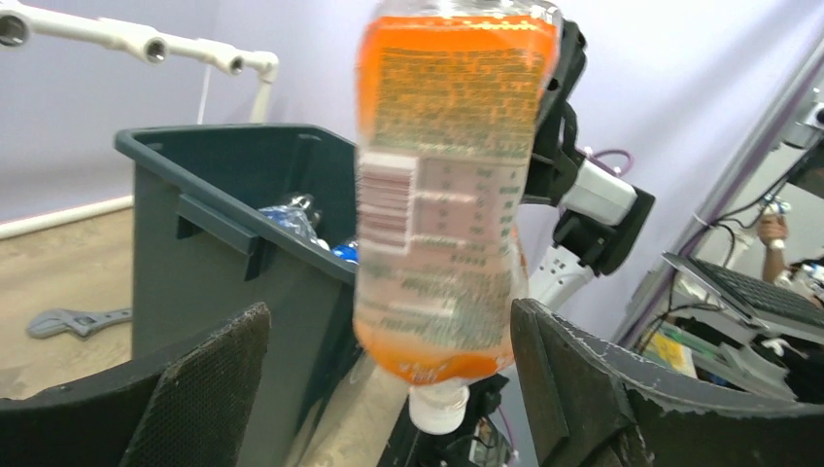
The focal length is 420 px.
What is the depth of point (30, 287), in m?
0.606
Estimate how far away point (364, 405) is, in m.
0.646
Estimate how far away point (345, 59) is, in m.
0.841
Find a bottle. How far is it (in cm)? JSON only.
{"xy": [442, 195], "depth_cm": 15.4}
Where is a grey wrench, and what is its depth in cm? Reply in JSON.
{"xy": [78, 319], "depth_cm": 57.5}
